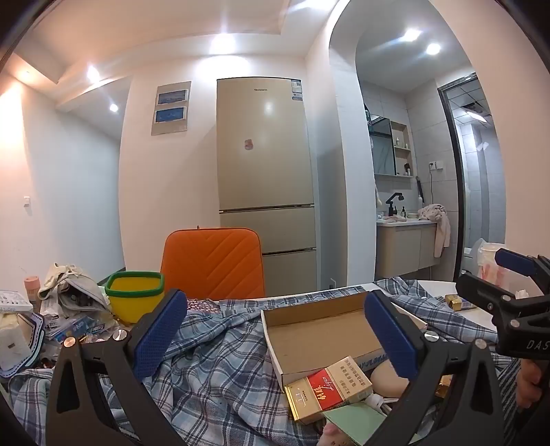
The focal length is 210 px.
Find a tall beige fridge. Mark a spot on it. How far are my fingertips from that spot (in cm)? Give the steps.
Where the fingertips would meet: at (273, 284), depth ≈ 13.1 cm
Tall beige fridge: at (264, 164), depth ≈ 109.8 cm
Forward = object depth - fingertip depth = 109.8 - 13.1 = 96.7 cm
Right of the fingertips ≈ -4.9 cm
Down from the fingertips ≈ -38.0 cm
Straight-line distance = √(forward² + right² + down²) = √(96.7² + (-4.9)² + (-38.0)²) = 104.0 cm
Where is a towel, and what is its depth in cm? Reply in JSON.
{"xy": [434, 212], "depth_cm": 141.8}
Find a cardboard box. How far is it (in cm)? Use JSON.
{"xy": [310, 336], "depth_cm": 33.7}
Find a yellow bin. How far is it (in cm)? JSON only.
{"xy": [134, 293], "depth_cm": 33.7}
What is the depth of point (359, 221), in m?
1.307
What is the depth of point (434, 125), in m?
1.484
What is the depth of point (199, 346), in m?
0.297
